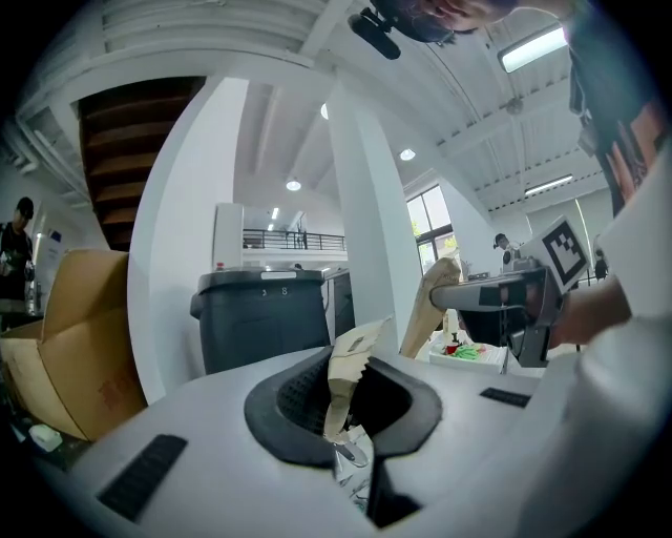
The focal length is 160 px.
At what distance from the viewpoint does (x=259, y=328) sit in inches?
20.13

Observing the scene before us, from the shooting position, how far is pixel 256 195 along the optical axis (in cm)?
505.2

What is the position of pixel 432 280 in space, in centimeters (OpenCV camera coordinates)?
(11.6, 1.4, 17.6)

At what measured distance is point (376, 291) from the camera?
0.581 m

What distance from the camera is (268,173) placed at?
491.0 centimetres

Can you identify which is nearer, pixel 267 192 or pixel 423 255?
pixel 267 192

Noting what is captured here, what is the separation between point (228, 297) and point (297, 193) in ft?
20.650

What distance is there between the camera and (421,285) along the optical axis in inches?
7.33

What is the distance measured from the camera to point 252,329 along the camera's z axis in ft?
1.626

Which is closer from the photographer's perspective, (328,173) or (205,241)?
(205,241)

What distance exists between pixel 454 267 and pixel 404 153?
5.299 meters

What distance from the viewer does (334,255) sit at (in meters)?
6.664

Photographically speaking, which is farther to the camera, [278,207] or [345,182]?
[278,207]

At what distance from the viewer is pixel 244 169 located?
14.526 ft

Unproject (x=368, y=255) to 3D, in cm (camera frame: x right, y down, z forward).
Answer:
(12.2, -5.1, 61.7)

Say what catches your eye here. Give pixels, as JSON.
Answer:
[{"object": "tan paper wrapper", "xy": [351, 370]}]

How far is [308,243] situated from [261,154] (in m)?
3.573

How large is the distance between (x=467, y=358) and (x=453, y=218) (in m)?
5.553
